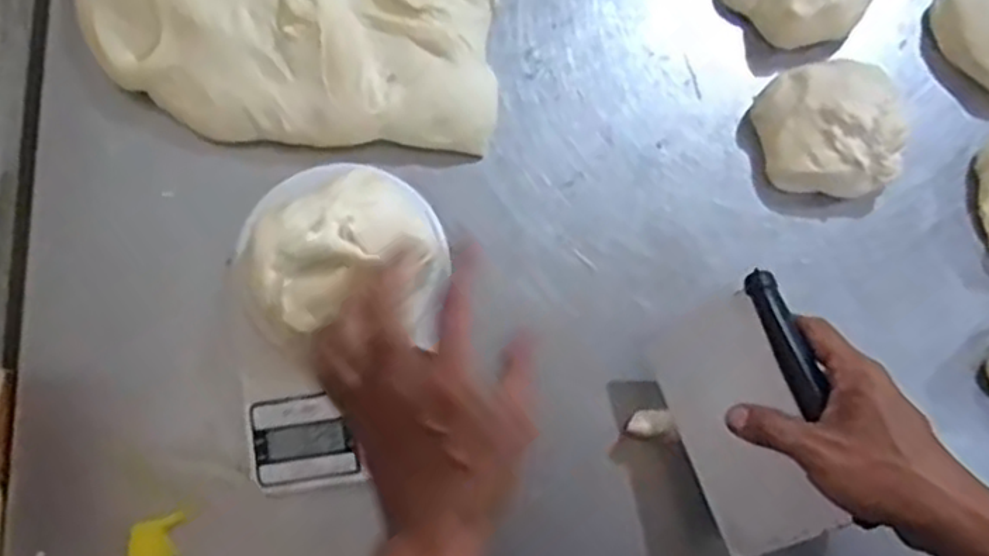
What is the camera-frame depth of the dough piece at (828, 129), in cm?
61.2
